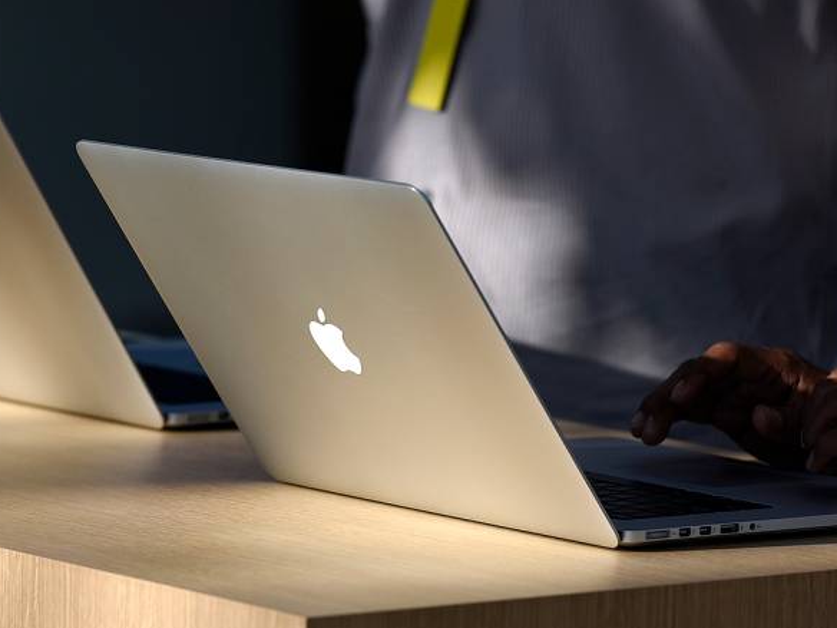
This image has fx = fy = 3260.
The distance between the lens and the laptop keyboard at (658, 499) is 1.92m.
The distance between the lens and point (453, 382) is 1.81m.
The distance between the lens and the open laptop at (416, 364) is 1.83m.
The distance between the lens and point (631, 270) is 2.75m.
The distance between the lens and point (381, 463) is 1.92m.
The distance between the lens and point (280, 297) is 1.89m.
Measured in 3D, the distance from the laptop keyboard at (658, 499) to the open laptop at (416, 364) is 0.19m.
